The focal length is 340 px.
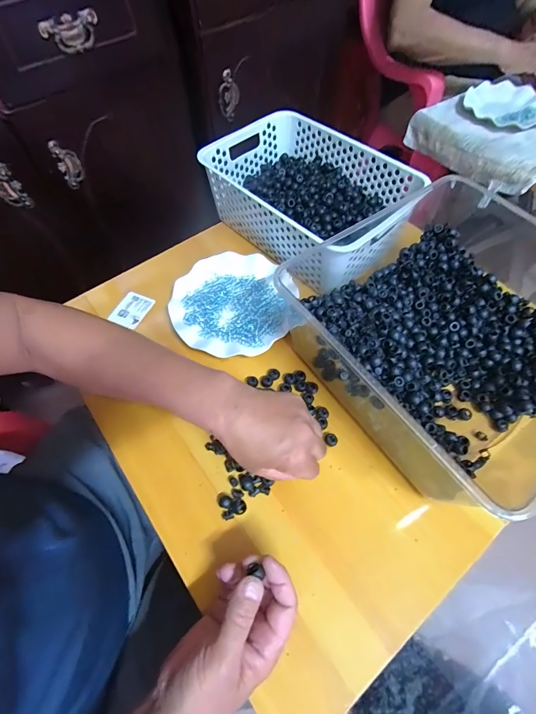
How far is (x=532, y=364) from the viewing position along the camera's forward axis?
16.40 inches

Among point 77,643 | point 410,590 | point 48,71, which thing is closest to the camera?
point 77,643

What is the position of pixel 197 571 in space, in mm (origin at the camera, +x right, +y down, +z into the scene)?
(-72, 220, 348)

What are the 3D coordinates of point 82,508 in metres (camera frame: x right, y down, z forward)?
(-0.220, 0.180, 0.404)

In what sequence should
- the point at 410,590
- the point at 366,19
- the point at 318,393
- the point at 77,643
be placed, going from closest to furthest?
the point at 77,643 < the point at 410,590 < the point at 318,393 < the point at 366,19

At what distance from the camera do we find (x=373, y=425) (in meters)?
0.377

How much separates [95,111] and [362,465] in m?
0.763

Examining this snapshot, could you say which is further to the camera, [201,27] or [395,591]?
[201,27]

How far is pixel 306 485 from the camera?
386 mm

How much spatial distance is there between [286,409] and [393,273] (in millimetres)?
278

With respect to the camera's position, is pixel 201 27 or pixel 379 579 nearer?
pixel 379 579

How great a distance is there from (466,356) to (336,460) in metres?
0.217

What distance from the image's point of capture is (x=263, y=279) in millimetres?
527

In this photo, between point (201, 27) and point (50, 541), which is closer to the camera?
point (50, 541)

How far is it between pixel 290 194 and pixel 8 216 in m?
0.537

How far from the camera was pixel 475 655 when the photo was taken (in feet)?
1.901

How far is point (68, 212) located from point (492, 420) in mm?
844

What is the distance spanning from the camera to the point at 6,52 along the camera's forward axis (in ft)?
1.699

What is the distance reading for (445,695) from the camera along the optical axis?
1.910 feet

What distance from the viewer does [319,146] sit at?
580 mm

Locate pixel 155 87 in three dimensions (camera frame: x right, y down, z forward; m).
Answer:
(-0.215, -0.515, 0.649)

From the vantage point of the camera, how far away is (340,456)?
0.403 m

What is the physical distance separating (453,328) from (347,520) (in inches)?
10.86
